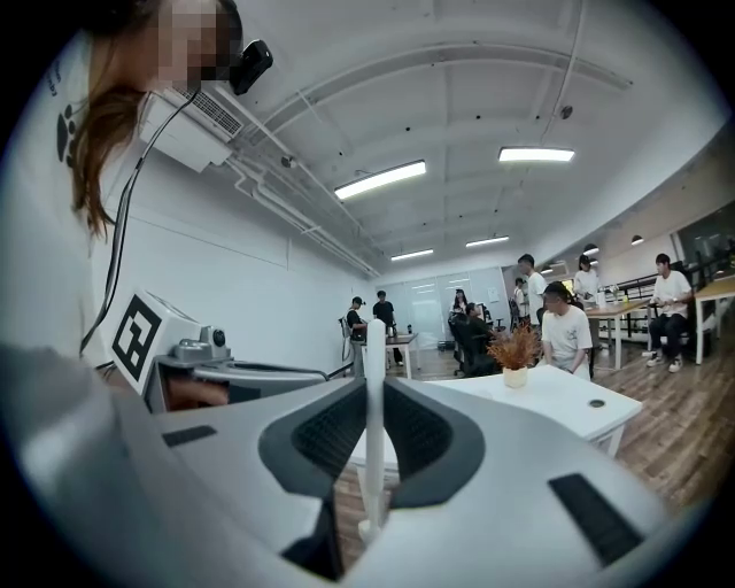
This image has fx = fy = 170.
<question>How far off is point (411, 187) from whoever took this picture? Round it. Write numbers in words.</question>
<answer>three hundred twenty-six centimetres</answer>
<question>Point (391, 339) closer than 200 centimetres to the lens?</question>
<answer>no</answer>
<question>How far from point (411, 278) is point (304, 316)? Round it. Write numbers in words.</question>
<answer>three hundred eighty-four centimetres</answer>
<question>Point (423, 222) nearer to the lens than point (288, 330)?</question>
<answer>no</answer>
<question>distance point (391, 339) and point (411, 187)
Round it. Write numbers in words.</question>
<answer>three hundred ten centimetres</answer>
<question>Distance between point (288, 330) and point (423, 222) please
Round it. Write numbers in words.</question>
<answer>four hundred twenty-nine centimetres</answer>
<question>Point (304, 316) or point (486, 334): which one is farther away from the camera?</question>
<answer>point (304, 316)</answer>
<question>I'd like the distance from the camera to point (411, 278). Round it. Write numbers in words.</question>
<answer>five hundred seventy-two centimetres</answer>
